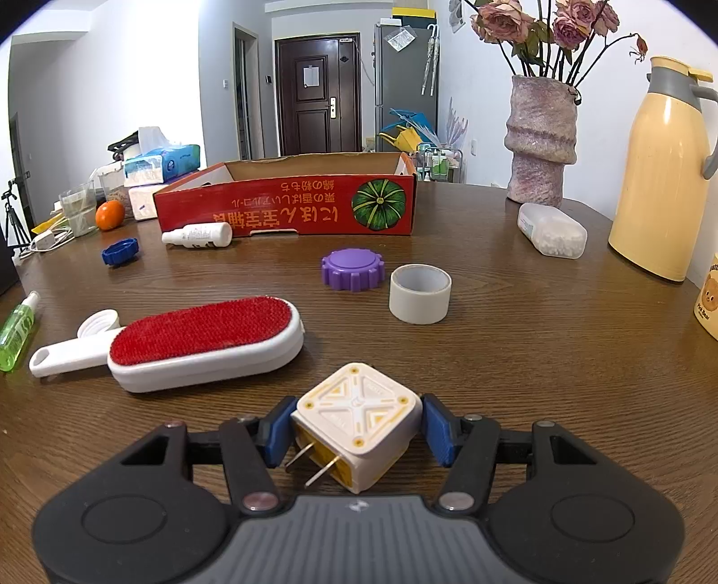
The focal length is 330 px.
Question: What's the camera's distance to point (280,278)?
A. 32 in
B. 23 in
C. 16 in
D. 11 in
Answer: D.

Question: What's the camera's distance to point (426,446)?
A. 6 in
B. 3 in
Answer: A.

Question: What's the camera's distance to point (222,98)?
A. 49 in
B. 97 in
Answer: B.

